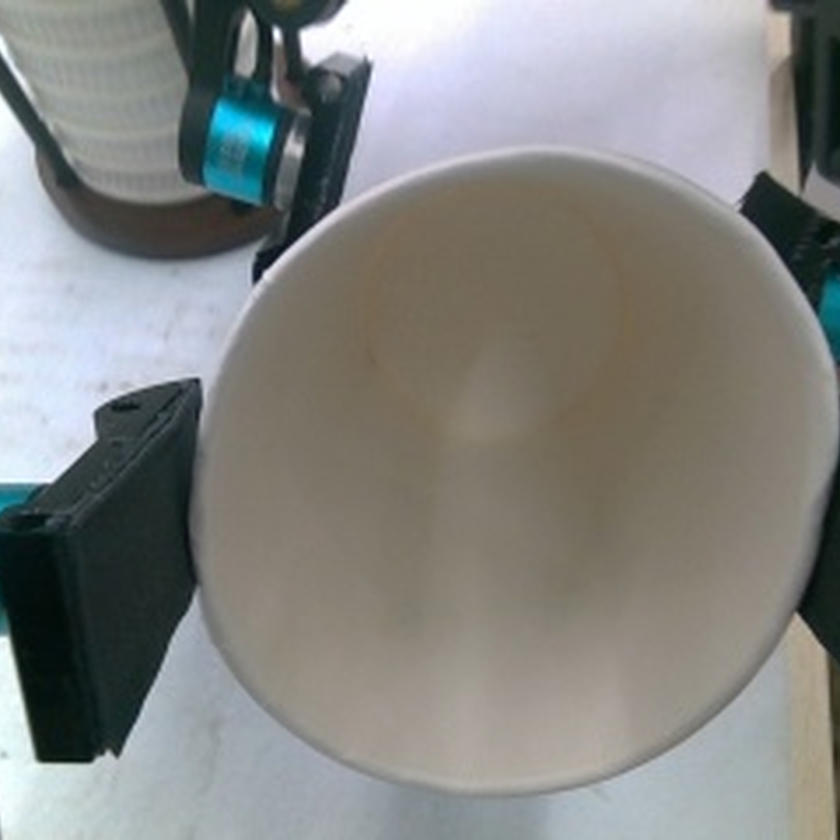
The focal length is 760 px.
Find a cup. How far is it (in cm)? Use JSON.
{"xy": [519, 463], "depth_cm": 13.9}
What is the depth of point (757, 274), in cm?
8.1
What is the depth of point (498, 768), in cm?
9.5
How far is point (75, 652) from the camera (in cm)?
7.0
